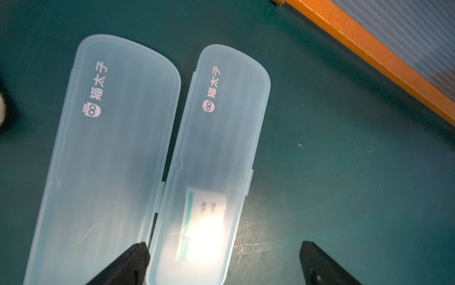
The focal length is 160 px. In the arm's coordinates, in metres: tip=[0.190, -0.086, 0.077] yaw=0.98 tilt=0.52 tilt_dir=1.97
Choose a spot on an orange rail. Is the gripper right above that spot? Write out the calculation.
Orange rail: at (321, 11)
Where the gripper would land: (208, 208)
Error right in the image ≈ 0.114 m
Error up in the image ≈ 0.178 m
Image right, in the arm's axes = (cos(yaw), sin(yaw)) = (cos(0.98), sin(0.98)) = (0.557, 0.830)
Image up, in the arm's axes = (-sin(yaw), cos(yaw)) = (-0.830, 0.557)
Move = error right × image right + error up × image up = 0.114 × (0.557, 0.830) + 0.178 × (-0.830, 0.557) = (-0.084, 0.194) m
New position = tip + move = (0.190, -0.086) + (-0.084, 0.194) = (0.106, 0.108) m
Distance to move = √((-0.084)² + 0.194²) = 0.211 m
Lined up (within 0.02 m)? 0.211 ≥ 0.02, so no
